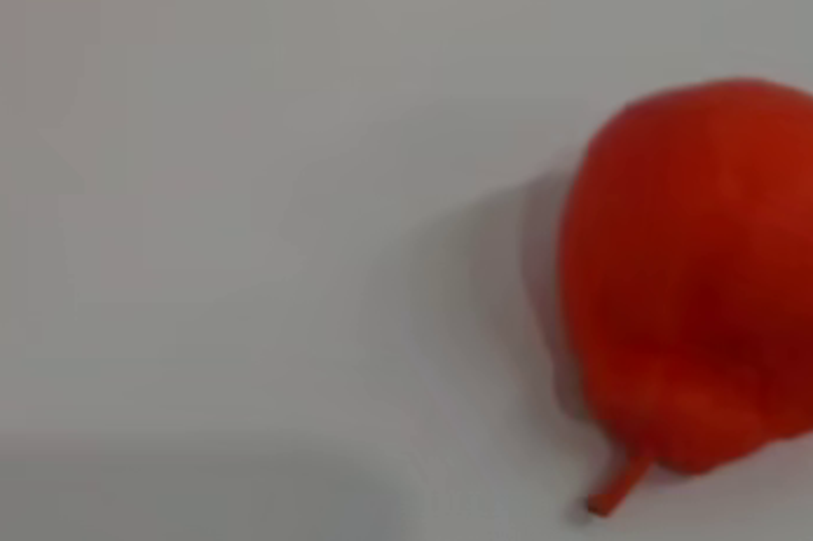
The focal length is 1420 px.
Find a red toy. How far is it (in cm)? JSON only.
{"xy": [755, 244], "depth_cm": 28.5}
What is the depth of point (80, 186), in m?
0.327
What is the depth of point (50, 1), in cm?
34.7
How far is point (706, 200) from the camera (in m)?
0.285
